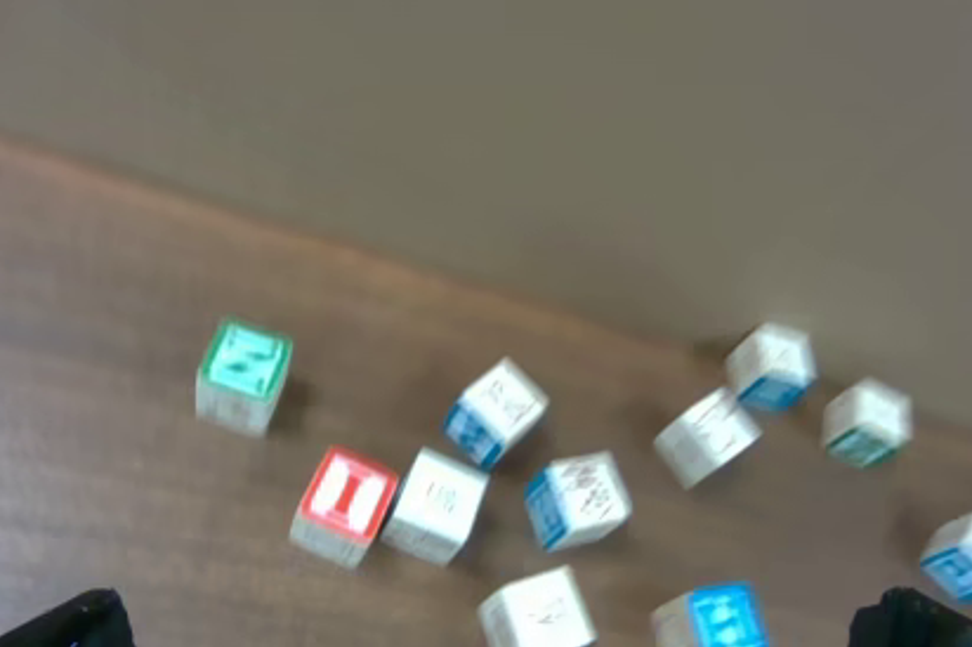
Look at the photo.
If this image were shown on a transparent display and viewed from its back, is the blue-marked cube seen at (706, 622) to the left or right of the white cube seen at (534, 617)?
A) right B) left
B

Panning a tight window horizontally from the white cube seen at (534, 617) toward the blue-marked cube seen at (706, 622): is that a pan to the left or right?
A) left B) right
B

